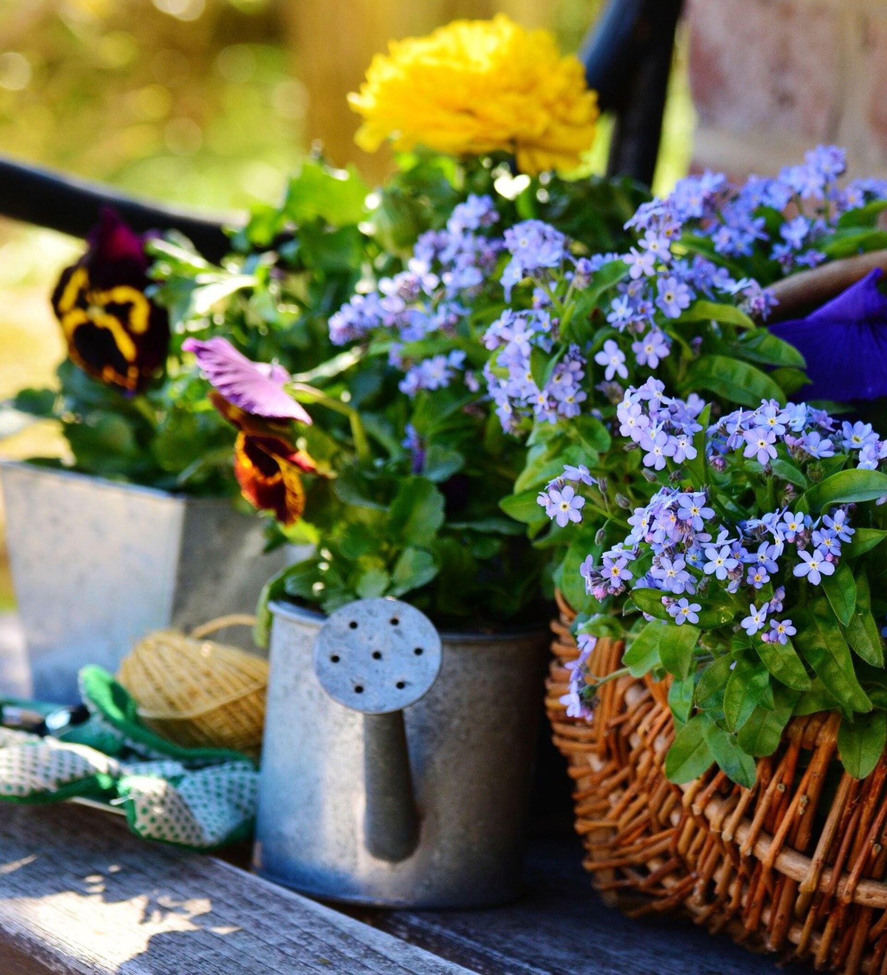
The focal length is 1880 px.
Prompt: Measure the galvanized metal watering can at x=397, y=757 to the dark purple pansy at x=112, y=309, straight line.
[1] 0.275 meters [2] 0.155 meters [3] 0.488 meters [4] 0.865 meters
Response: [1] 0.275 meters

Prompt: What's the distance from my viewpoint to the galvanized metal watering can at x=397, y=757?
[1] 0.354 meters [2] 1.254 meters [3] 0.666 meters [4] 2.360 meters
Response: [3] 0.666 meters

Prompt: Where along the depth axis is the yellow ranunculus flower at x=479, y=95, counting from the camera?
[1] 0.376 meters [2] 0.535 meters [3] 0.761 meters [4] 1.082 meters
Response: [3] 0.761 meters

